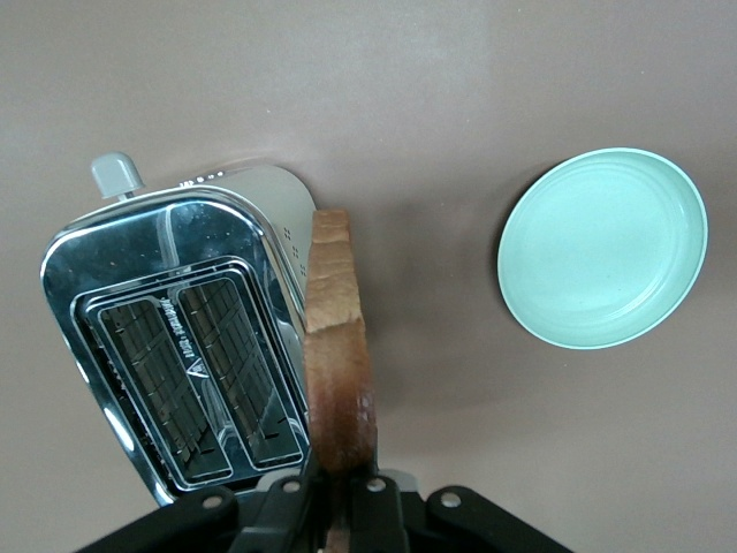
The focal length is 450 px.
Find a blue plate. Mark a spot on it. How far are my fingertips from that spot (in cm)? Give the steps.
Where the fingertips would meet: at (344, 450), depth ≈ 16.4 cm
Blue plate: at (602, 247), depth ≈ 44.0 cm
Ahead = object depth − fingertip depth = 44.0 − 16.4 = 27.6 cm
Right of the fingertips ≈ 23.9 cm
Down from the fingertips ≈ -9.7 cm
Total distance = √(ahead² + right² + down²) = √(27.6² + 23.9² + (-9.7)²) = 37.8 cm
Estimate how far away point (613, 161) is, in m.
0.406
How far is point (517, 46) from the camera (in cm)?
38.5
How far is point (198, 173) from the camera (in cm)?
42.2
